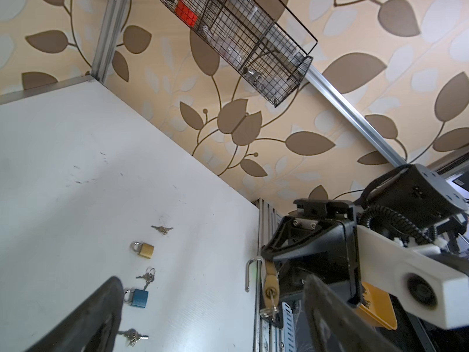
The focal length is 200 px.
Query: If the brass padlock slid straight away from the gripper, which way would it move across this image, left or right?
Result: left
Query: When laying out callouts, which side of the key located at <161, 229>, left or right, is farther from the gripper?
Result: left
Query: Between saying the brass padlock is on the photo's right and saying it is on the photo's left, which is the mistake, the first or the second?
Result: the first
